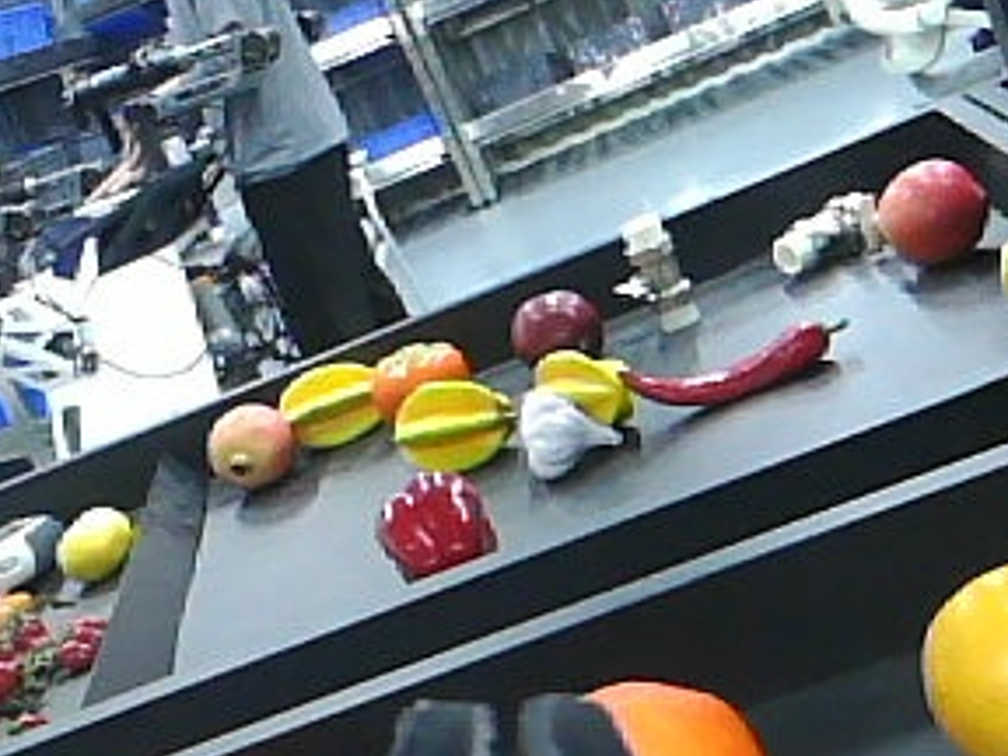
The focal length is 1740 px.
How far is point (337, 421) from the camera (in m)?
1.543
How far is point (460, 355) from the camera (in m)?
1.475
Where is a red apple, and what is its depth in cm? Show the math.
Pixel: (558, 320)
Opposite edges: (511, 330), (601, 320)
Size in pixels = √((601 - 511)² + (330 - 320)²) = 91 px
Actual size ≈ 7.5 cm
Distance = focal length · actual size / size in pixels = 1740 · 7.5 / 91 = 143.4 cm
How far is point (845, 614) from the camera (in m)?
0.789
